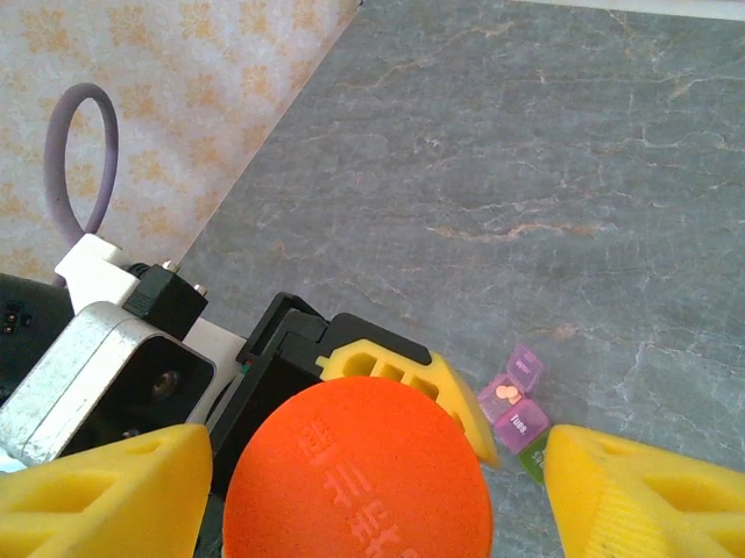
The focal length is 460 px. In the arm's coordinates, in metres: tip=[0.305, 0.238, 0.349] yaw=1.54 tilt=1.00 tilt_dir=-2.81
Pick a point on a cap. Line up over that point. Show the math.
Cap: pixel (355, 478)
Where the gripper would land: (379, 446)
Gap right in the picture ≈ 0.000 m
Gap up in the picture ≈ -0.007 m
Picture right, in the arm's axes = (cos(yaw), sin(yaw)) = (cos(1.54), sin(1.54)) = (0.031, 1.000)
Picture up, in the arm's axes = (-sin(yaw), cos(yaw)) = (-1.000, 0.031)
Move = gap right · picture right + gap up · picture up = 0.000 · (0.031, 1.000) + (-0.007) · (-1.000, 0.031) = (0.007, 0.000) m
Goal = tip + move = (0.305, 0.238) + (0.007, 0.000) = (0.312, 0.238) m
Distance to move = √(0.007² + 0.000²) = 0.007 m
Lined up before moving (within 0.02 m)? 0.007 < 0.02, so yes
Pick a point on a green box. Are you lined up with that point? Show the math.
Green box: pixel (534, 460)
Where the gripper would land: (379, 446)
Gap right in the picture ≈ -0.028 m, after correcting for the viewing angle (in raw pixels, the point is right of the landing spot)
Gap up in the picture ≈ 0.016 m, after correcting for the viewing angle (in raw pixels, the point is below the landing spot)
Picture right, in the arm's axes = (cos(yaw), sin(yaw)) = (cos(1.54), sin(1.54)) = (0.031, 1.000)
Picture up, in the arm's axes = (-sin(yaw), cos(yaw)) = (-1.000, 0.031)
Move = gap right · picture right + gap up · picture up = -0.028 · (0.031, 1.000) + 0.016 · (-1.000, 0.031) = (-0.017, -0.028) m
Goal = tip + move = (0.305, 0.238) + (-0.017, -0.028) = (0.288, 0.210) m
Distance to move = √((-0.017)² + (-0.028)²) = 0.033 m
Lined up (within 0.02 m)? 0.033 ≥ 0.02, so no
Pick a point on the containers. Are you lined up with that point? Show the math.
Containers: pixel (520, 403)
Where the gripper would land: (379, 446)
Gap right in the picture ≈ -0.033 m, after correcting for the viewing angle (in raw pixels, the point is right of the landing spot)
Gap up in the picture ≈ 0.060 m
Picture right, in the arm's axes = (cos(yaw), sin(yaw)) = (cos(1.54), sin(1.54)) = (0.031, 1.000)
Picture up, in the arm's axes = (-sin(yaw), cos(yaw)) = (-1.000, 0.031)
Move = gap right · picture right + gap up · picture up = -0.033 · (0.031, 1.000) + 0.060 · (-1.000, 0.031) = (-0.061, -0.031) m
Goal = tip + move = (0.305, 0.238) + (-0.061, -0.031) = (0.244, 0.207) m
Distance to move = √((-0.061)² + (-0.031)²) = 0.068 m
Lined up (within 0.02 m)? 0.068 ≥ 0.02, so no
